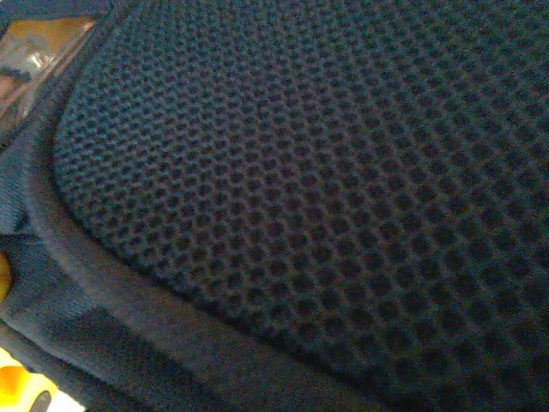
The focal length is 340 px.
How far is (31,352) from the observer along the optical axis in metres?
0.085

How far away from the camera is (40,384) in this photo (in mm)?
95
